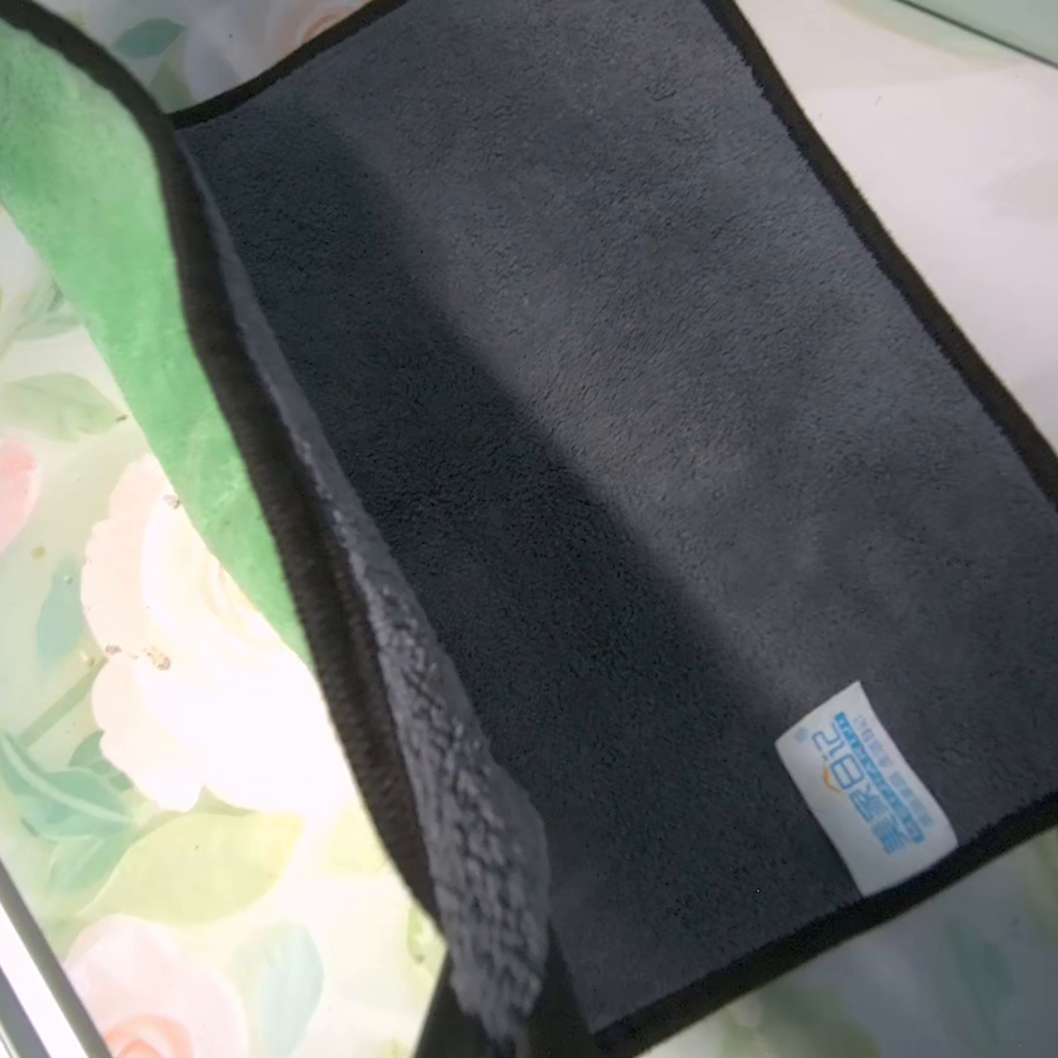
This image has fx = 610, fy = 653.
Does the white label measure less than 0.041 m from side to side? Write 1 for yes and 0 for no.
1
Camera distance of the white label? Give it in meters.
0.154
